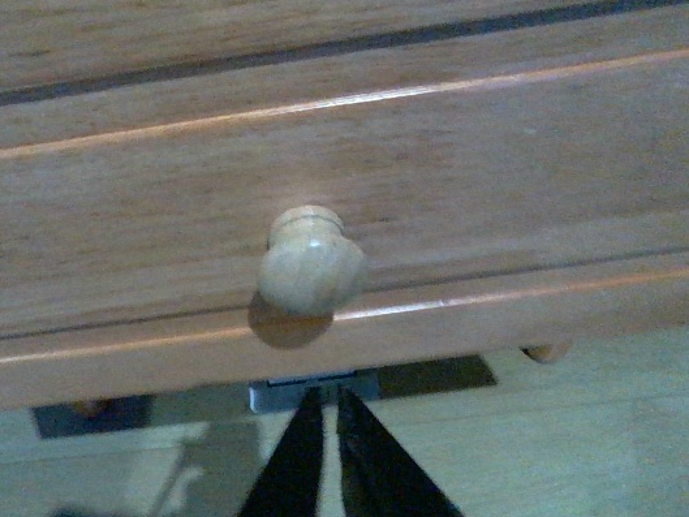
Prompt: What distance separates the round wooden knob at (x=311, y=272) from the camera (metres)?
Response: About 0.11 metres

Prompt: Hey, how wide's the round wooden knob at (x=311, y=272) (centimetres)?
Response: About 2 centimetres

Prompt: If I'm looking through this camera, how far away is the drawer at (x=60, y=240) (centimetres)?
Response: About 12 centimetres

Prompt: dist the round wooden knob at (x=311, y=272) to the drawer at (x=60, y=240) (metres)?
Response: About 0.06 metres

